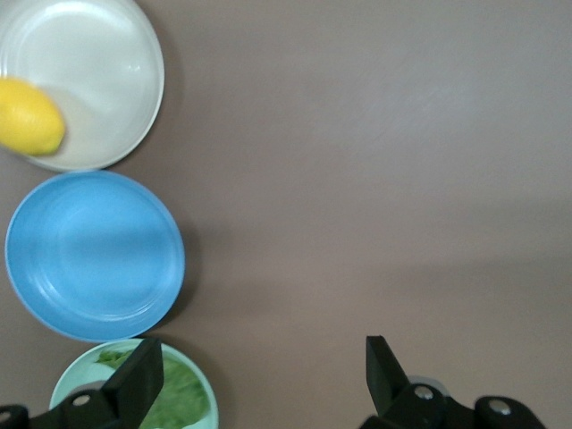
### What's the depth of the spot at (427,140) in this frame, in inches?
15.3 inches.

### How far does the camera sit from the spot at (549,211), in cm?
39.8 centimetres.

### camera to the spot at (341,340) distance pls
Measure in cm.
41.3 centimetres.

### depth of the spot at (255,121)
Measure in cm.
38.5 centimetres.

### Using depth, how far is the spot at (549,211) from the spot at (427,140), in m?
0.167 metres.

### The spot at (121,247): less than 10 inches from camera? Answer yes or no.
No.

